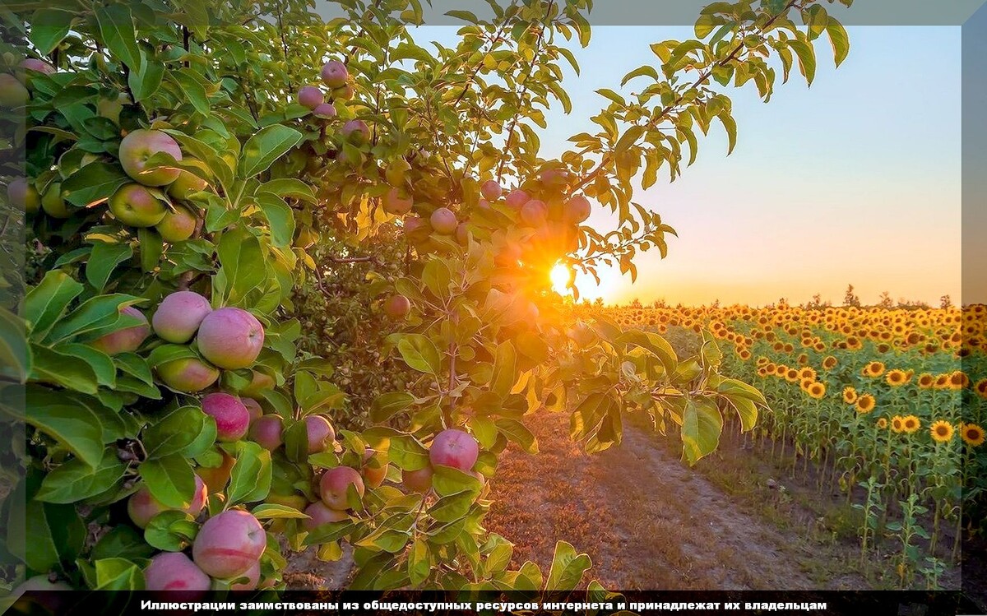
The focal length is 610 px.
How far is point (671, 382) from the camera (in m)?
0.73
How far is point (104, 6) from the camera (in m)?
0.59
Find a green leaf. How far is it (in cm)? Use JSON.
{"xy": [95, 317], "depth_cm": 48.7}
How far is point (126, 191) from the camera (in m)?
0.60
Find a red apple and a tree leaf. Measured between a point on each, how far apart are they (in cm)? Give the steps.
Red apple: at (154, 507), depth ≈ 52.9 cm
Tree leaf: at (266, 148), depth ≈ 63.5 cm
Gap in the image plane ≈ 34.4 cm
Depth gap = 63.5 − 52.9 = 10.6 cm
Straight-line distance = √(gap in the image plane² + depth gap²) = √(34.4² + 10.6²) = 36.0 cm
